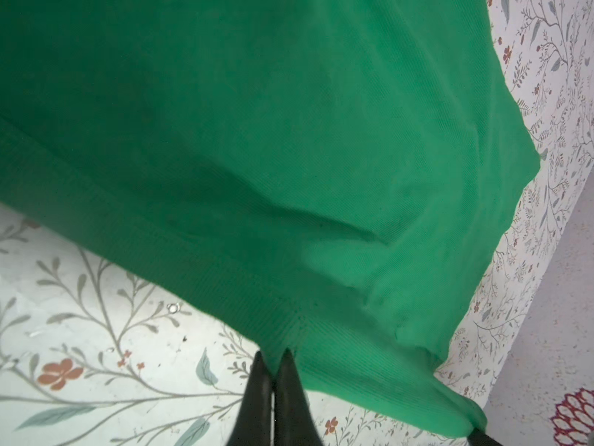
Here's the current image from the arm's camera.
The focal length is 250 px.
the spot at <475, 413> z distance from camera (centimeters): 29
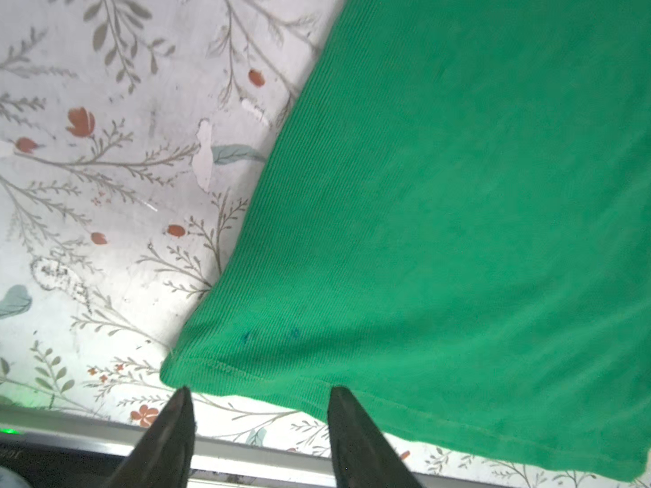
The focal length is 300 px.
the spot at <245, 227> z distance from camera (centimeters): 15
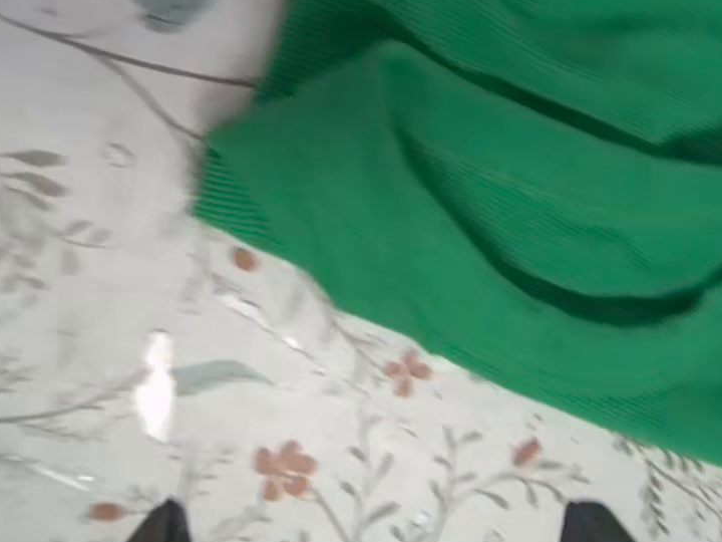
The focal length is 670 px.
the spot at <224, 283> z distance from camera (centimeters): 19
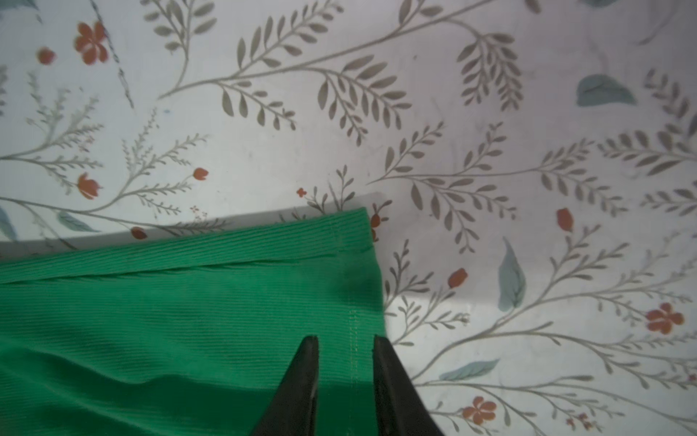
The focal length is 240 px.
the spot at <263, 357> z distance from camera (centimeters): 12
